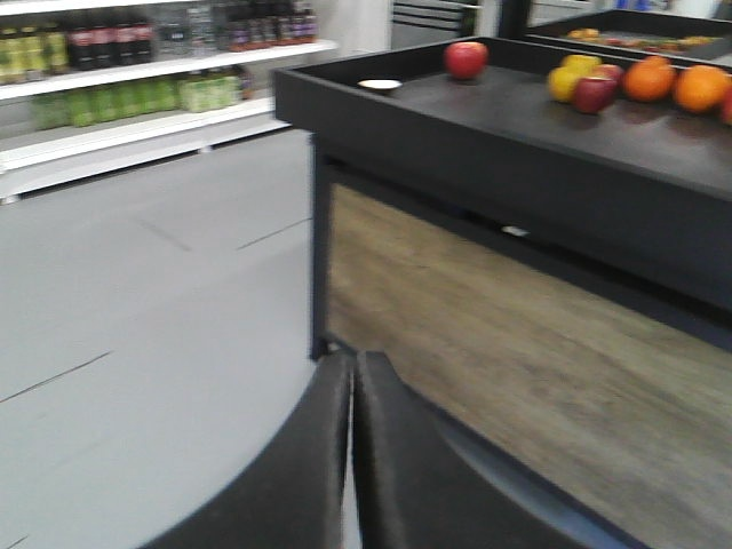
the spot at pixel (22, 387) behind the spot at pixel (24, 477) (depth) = 0.23 metres.
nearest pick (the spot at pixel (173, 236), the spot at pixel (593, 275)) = The spot at pixel (593, 275).
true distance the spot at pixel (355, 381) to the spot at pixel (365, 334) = 1.20 metres.
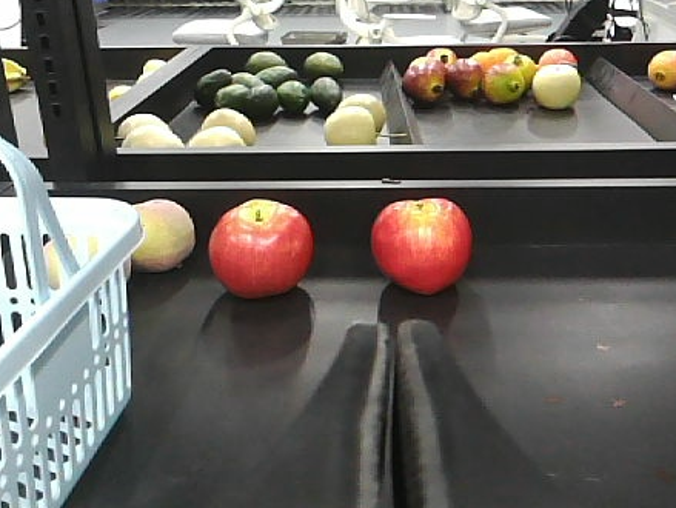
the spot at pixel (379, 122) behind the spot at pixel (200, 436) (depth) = 0.56 metres.
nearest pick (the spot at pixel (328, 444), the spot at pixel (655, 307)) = The spot at pixel (328, 444).
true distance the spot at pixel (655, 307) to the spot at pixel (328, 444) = 0.69 metres.
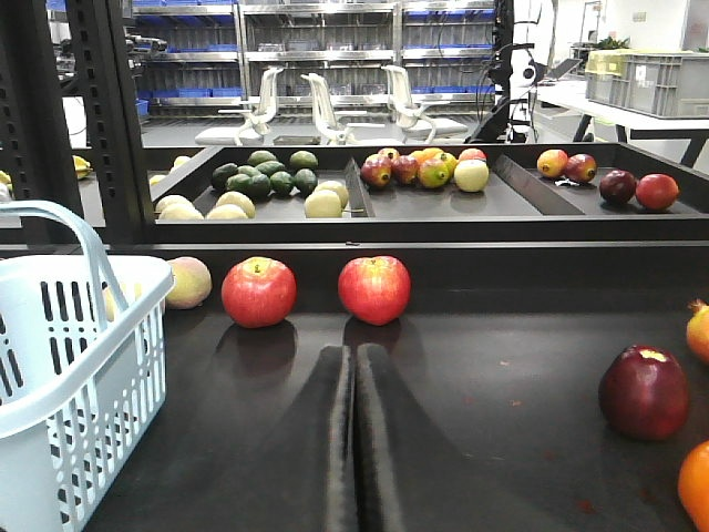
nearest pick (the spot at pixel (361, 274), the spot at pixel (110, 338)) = The spot at pixel (110, 338).
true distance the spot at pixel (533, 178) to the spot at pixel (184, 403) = 0.97 metres.
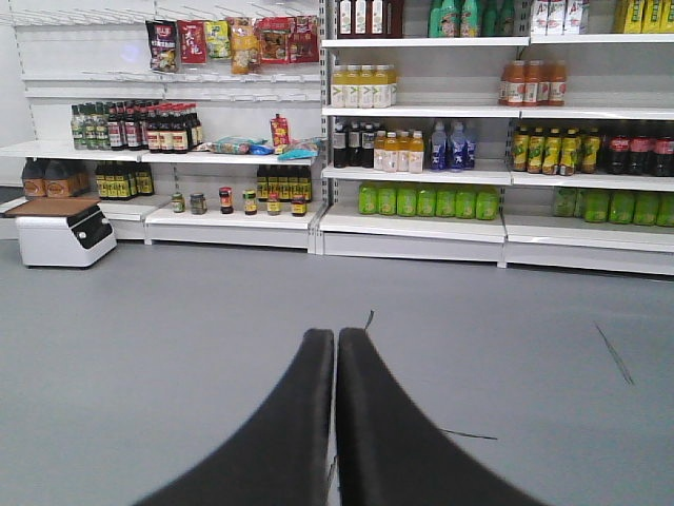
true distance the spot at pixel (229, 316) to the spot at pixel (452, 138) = 1.31 metres.
